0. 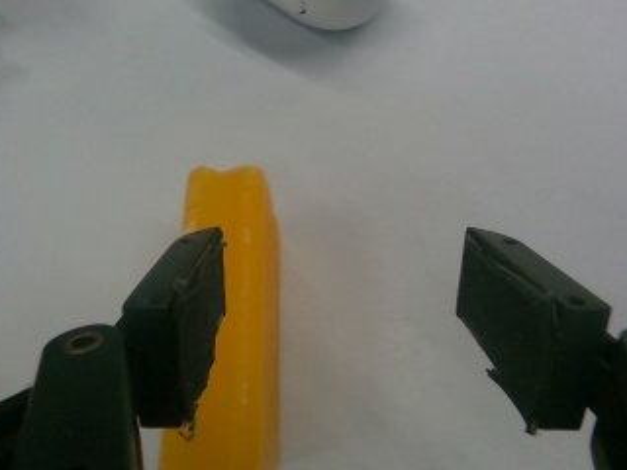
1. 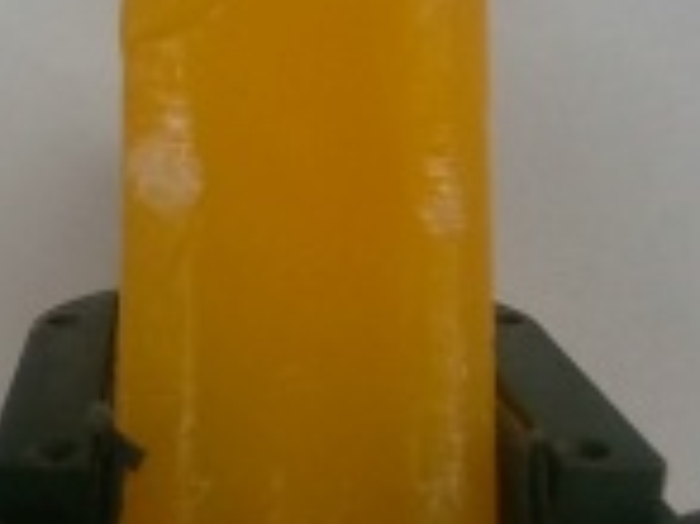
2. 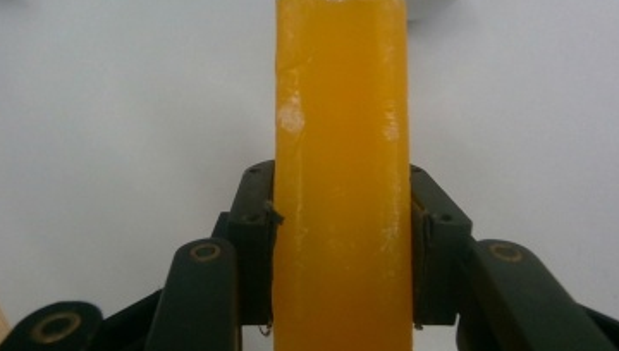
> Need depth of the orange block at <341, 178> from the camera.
about 82 mm
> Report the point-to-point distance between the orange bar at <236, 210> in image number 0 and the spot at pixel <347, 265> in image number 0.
about 82 mm
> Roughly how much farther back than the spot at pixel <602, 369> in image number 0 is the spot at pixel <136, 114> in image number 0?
about 191 mm
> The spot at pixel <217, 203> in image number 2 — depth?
about 209 mm
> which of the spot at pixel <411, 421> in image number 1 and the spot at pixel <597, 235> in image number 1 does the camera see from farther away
the spot at pixel <597, 235> in image number 1
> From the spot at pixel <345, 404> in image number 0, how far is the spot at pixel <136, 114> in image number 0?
about 205 mm
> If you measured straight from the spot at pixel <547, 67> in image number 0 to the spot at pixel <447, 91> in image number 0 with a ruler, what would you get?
about 64 mm
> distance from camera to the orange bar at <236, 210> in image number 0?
about 150 mm
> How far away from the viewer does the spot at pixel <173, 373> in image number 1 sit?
about 80 mm
